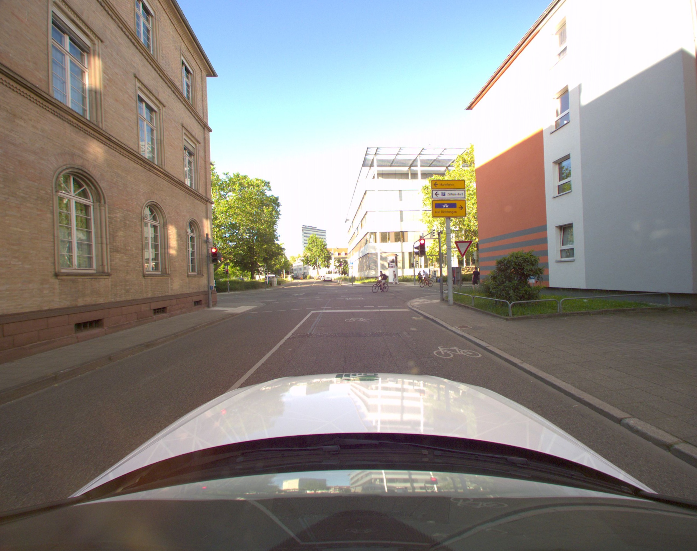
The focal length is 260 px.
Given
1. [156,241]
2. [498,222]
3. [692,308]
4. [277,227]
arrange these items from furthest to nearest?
1. [277,227]
2. [498,222]
3. [156,241]
4. [692,308]

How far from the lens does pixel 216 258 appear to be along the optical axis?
46.0 ft

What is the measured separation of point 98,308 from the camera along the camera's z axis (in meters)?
7.38

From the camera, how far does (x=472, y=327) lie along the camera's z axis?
712cm

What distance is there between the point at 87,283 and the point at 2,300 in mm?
1890

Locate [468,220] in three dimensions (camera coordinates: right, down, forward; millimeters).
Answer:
(14688, -6781, 33419)

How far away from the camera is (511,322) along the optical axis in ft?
23.9

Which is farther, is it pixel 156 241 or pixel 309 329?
pixel 156 241

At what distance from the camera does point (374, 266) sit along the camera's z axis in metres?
47.2

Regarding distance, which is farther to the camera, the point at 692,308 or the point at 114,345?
the point at 692,308

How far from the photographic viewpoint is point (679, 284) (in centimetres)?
745

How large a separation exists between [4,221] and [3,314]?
1878 millimetres

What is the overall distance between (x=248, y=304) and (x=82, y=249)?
9160 mm

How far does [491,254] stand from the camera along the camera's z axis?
15.9m

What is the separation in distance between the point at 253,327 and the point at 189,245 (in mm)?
7430

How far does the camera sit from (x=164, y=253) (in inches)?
423

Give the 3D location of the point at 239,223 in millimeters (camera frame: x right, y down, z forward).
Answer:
(-13129, -5735, 30168)

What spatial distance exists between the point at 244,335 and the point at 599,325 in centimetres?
898

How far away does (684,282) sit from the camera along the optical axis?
733cm

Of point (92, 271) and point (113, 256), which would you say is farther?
point (113, 256)

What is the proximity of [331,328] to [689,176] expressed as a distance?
10824 mm

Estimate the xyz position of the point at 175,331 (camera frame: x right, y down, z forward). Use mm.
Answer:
(-5580, 1768, 8189)

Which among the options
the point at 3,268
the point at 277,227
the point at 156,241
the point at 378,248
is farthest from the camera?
the point at 378,248
